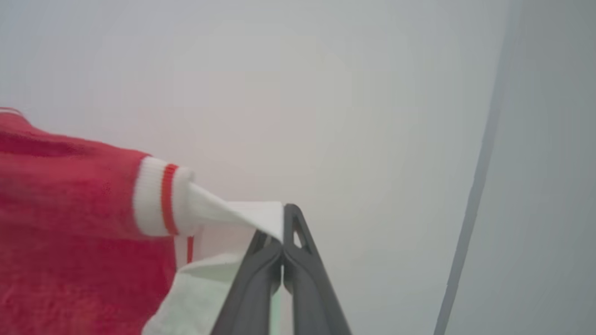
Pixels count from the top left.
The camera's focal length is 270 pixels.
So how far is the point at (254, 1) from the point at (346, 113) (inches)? Estimated: 5.2 inches.
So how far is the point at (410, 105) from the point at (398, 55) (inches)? Estimated: 1.8 inches.
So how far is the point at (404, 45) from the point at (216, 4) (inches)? Estimated: 6.9 inches.
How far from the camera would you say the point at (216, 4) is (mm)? Estimated at 239 millimeters.
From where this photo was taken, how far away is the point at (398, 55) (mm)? Its depth is about 256 millimeters.
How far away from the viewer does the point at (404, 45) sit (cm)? Somewhere near 25.6 centimeters.
